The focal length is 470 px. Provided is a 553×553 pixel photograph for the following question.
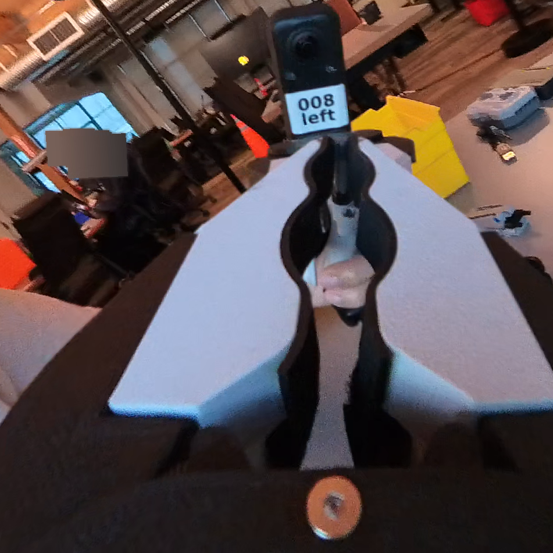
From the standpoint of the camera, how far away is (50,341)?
0.425 meters

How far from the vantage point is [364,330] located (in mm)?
78

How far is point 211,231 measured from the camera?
0.322ft

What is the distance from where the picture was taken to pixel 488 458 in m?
0.062

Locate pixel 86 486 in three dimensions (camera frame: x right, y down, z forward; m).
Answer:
(-0.022, 0.023, 0.066)

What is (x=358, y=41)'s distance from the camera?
1.931 metres

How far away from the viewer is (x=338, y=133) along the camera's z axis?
304 millimetres

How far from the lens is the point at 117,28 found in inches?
109.29

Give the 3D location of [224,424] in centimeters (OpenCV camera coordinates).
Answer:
(-0.6, 1.9, 7.2)

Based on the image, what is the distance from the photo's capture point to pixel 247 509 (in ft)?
0.188

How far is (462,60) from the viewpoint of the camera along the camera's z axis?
343.0cm
